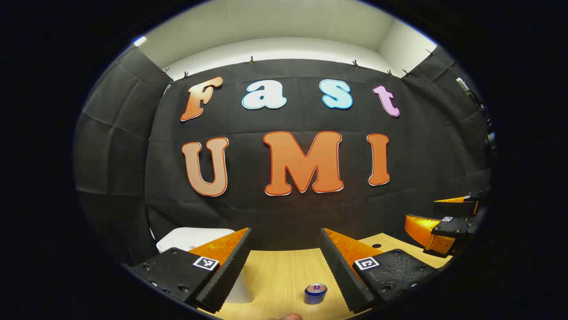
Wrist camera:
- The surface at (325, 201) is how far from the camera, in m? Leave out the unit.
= 0.656
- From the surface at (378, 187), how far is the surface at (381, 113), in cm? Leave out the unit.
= 52.3
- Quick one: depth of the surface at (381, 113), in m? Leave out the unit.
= 0.697
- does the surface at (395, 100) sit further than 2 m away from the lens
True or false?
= False.
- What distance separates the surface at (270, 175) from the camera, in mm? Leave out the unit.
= 659
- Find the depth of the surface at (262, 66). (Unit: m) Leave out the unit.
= 0.800
